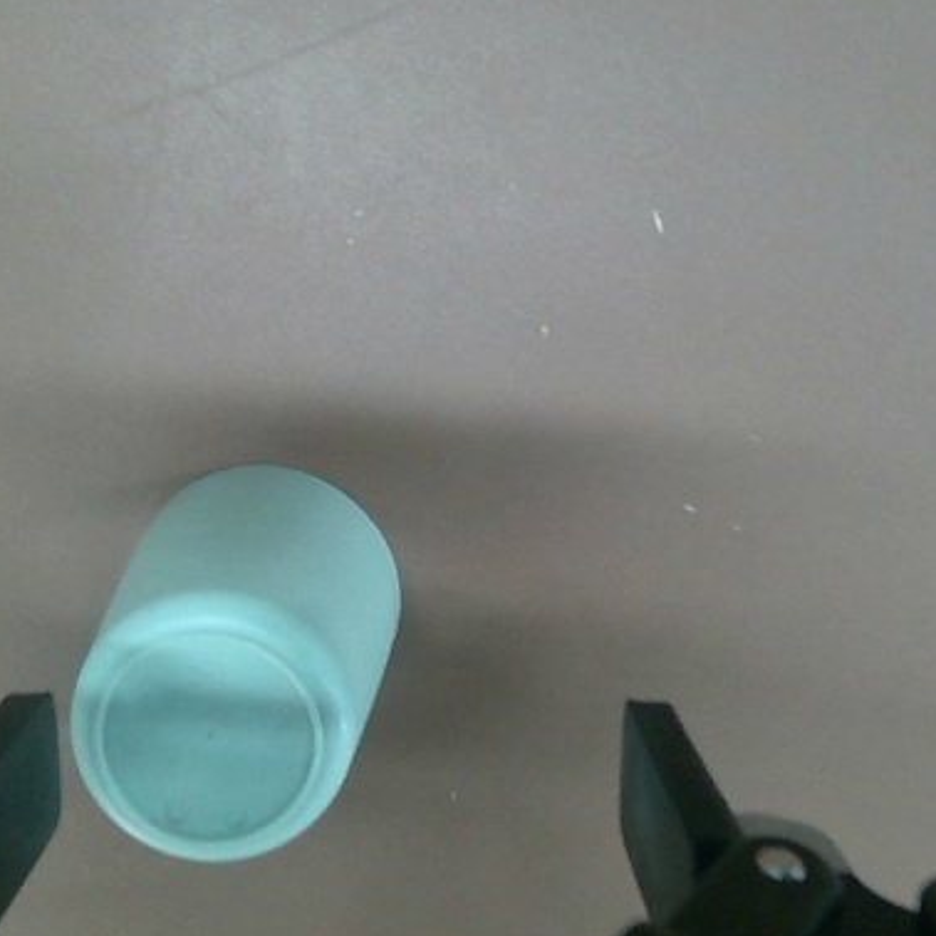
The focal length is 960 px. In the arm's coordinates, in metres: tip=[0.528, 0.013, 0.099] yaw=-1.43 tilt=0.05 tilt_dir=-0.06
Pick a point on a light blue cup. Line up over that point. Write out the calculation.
Light blue cup: pixel (234, 669)
Going straight down, the gripper lands at: (356, 652)
Offset right in the picture ≈ -0.023 m
Offset up in the picture ≈ 0.002 m
Picture right, in the arm's axes = (cos(yaw), sin(yaw)) = (cos(-1.43), sin(-1.43)) = (0.140, -0.990)
Picture up, in the arm's axes = (-sin(yaw), cos(yaw)) = (0.990, 0.140)
Move = offset right * picture right + offset up * picture up = -0.023 * (0.140, -0.990) + 0.002 * (0.990, 0.140) = (-0.001, 0.023) m
Target = tip + move = (0.528, 0.013) + (-0.001, 0.023) = (0.527, 0.036) m
Distance to move = sqrt((-0.001)^2 + 0.023^2) = 0.023 m
Lined up before moving (within 0.02 m)? 0.023 >= 0.02, so no
